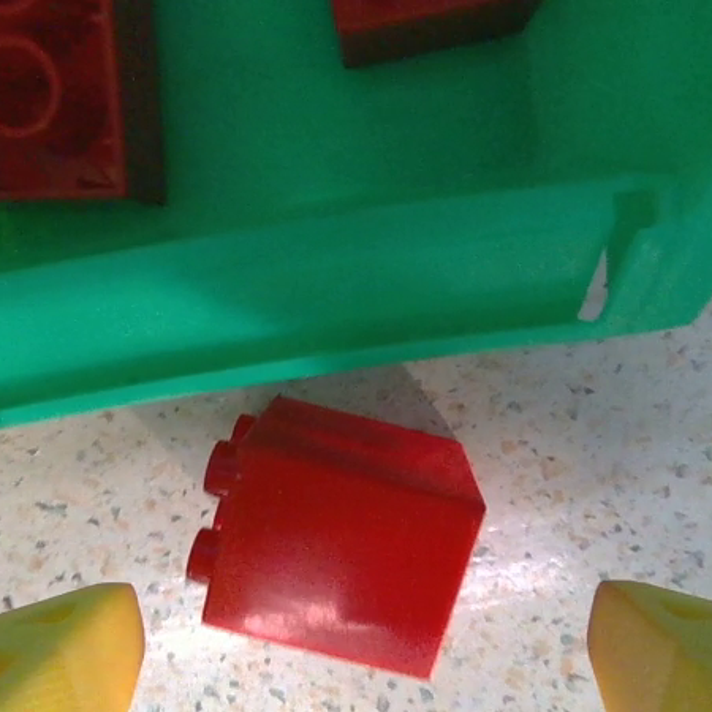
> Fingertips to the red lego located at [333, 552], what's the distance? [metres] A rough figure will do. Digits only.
0.01
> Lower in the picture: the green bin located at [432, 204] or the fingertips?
the fingertips
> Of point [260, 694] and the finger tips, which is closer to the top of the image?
the finger tips
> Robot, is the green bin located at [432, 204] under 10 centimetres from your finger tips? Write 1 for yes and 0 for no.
1
